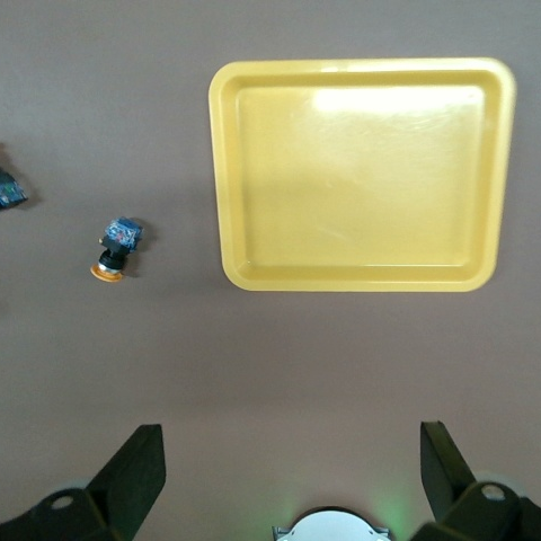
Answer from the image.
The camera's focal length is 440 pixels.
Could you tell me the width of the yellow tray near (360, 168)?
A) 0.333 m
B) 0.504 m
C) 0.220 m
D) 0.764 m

A

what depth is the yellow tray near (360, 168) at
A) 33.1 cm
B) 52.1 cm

B

